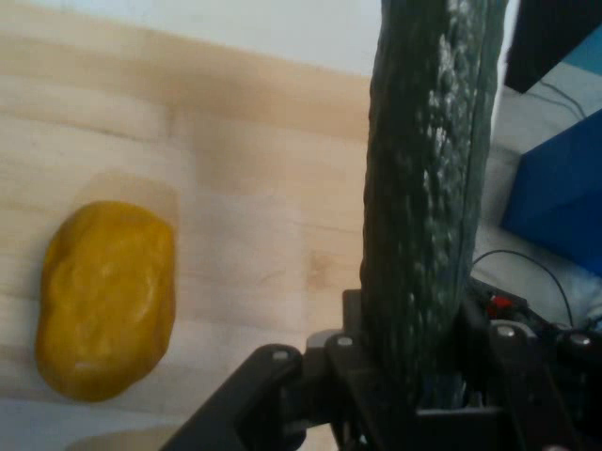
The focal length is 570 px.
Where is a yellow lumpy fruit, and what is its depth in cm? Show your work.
Position in the image: (108, 301)
Endpoints: (98, 401), (117, 201)
Apparent size = √((117 − 98)² + (401 − 201)²) = 201 px
Physical size ≈ 9.4 cm
Distance from the camera = focal length × physical size ÷ apparent size = 570 × 9.4 ÷ 201 = 26.7 cm
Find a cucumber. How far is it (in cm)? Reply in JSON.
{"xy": [428, 188], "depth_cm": 13.9}
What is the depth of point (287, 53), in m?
0.35
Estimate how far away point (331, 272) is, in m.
0.33
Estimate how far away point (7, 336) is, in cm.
28.4
